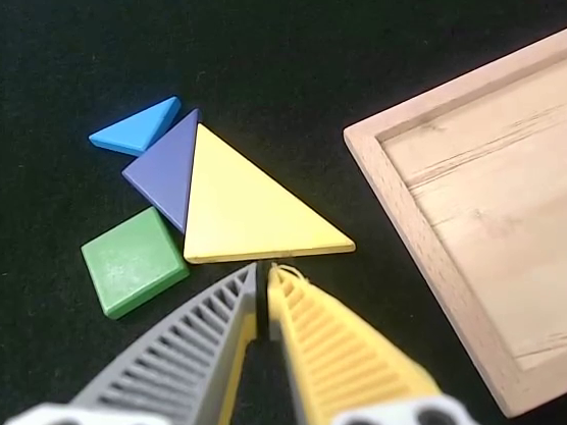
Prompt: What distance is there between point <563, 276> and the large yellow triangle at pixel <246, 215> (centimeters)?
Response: 11.3 cm.

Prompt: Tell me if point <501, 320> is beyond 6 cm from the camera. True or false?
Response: True.

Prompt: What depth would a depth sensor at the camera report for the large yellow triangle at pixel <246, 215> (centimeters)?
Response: 18.1 cm.

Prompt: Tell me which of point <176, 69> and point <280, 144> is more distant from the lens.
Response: Point <176, 69>.

